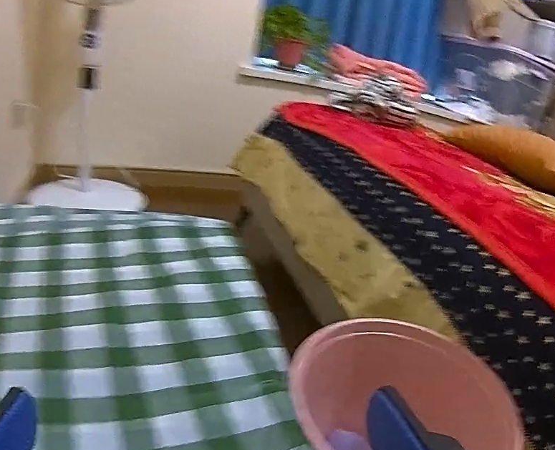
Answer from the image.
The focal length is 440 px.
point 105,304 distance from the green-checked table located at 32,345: 0.091m
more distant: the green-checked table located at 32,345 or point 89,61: point 89,61
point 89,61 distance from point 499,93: 1.976m
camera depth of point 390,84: 1.036m
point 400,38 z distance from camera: 2.337m
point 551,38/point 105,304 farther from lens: point 551,38
